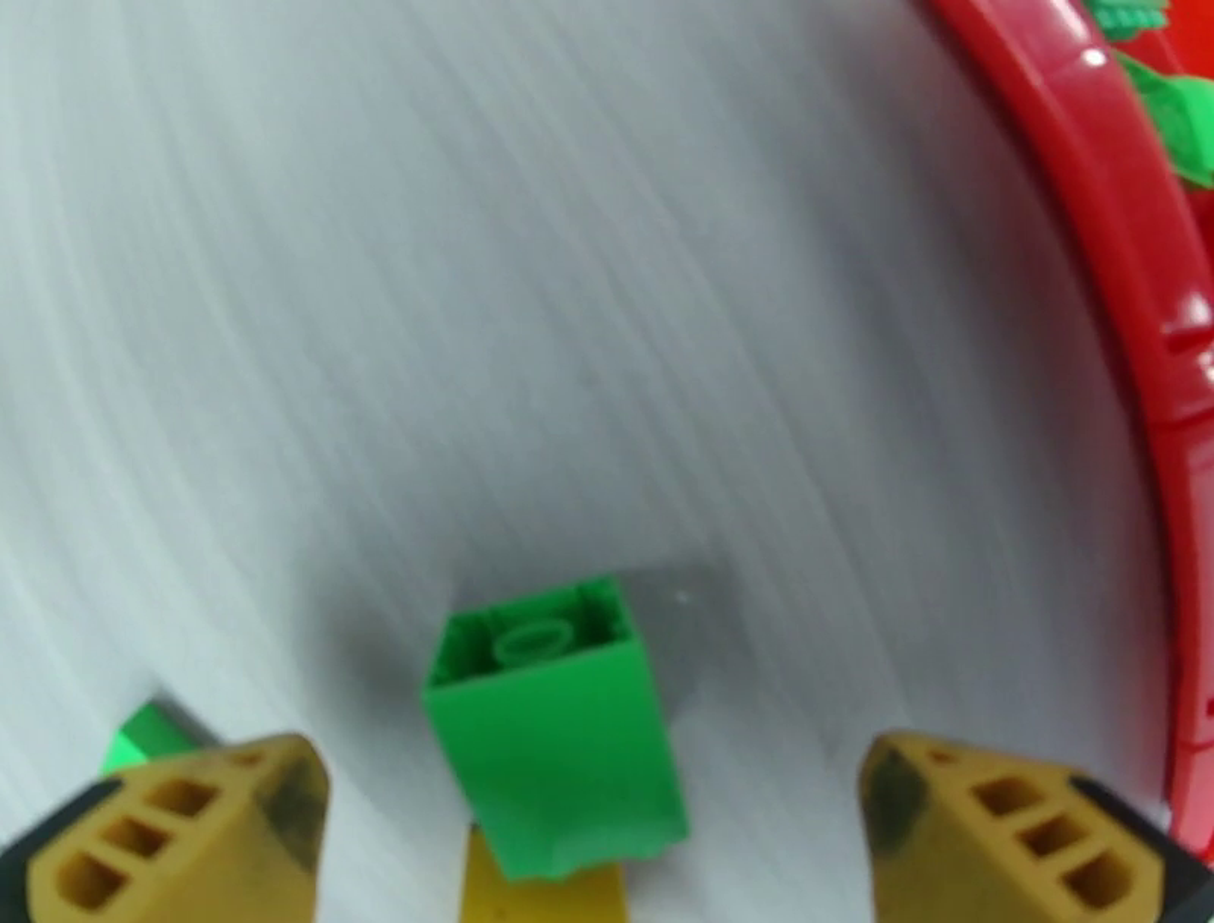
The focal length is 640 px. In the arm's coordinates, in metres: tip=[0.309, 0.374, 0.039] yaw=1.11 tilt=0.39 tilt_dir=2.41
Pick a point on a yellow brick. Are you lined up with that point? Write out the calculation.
Yellow brick: at (539, 896)
Going straight down, the gripper lands at: (616, 780)
Gap right in the image ≈ -0.013 m
Gap up in the image ≈ -0.032 m
Image right, in the arm's axes = (cos(yaw), sin(yaw)) = (cos(1.11), sin(1.11)) = (0.445, 0.896)
Image up, in the arm's axes = (-sin(yaw), cos(yaw)) = (-0.896, 0.445)
Move = gap right × image right + gap up × image up = -0.013 × (0.445, 0.896) + (-0.032) × (-0.896, 0.445) = (0.023, -0.026) m
Target = tip + move = (0.309, 0.374) + (0.023, -0.026) = (0.332, 0.348) m
Distance to move = √(0.023² + (-0.026)²) = 0.035 m
Lined up (within 0.02 m)? 0.035 ≥ 0.02, so no
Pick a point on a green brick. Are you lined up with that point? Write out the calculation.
Green brick: at (554, 744)
Going straight down, the gripper lands at: (616, 780)
Gap right in the image ≈ -0.009 m
Gap up in the image ≈ 0.010 m
Image right, in the arm's axes = (cos(yaw), sin(yaw)) = (cos(1.11), sin(1.11)) = (0.445, 0.896)
Image up, in the arm's axes = (-sin(yaw), cos(yaw)) = (-0.896, 0.445)
Move = gap right × image right + gap up × image up = -0.009 × (0.445, 0.896) + 0.010 × (-0.896, 0.445) = (-0.013, -0.004) m
Target = tip + move = (0.309, 0.374) + (-0.013, -0.004) = (0.296, 0.370) m
Distance to move = √((-0.013)² + (-0.004)²) = 0.014 m
Lined up (within 0.02 m)? 0.014 < 0.02, so yes
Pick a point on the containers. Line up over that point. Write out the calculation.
Containers: at (1114, 243)
Going straight down, the gripper lands at: (616, 780)
Gap right in the image ≈ 0.100 m
Gap up in the image ≈ 0.091 m
Image right, in the arm's axes = (cos(yaw), sin(yaw)) = (cos(1.11), sin(1.11)) = (0.445, 0.896)
Image up, in the arm's axes = (-sin(yaw), cos(yaw)) = (-0.896, 0.445)
Move = gap right × image right + gap up × image up = 0.100 × (0.445, 0.896) + 0.091 × (-0.896, 0.445) = (-0.037, 0.130) m
Target = tip + move = (0.309, 0.374) + (-0.037, 0.130) = (0.272, 0.504) m
Distance to move = √((-0.037)² + 0.130²) = 0.135 m
Lined up to begin with (within 0.02 m)? 0.135 ≥ 0.02, so no
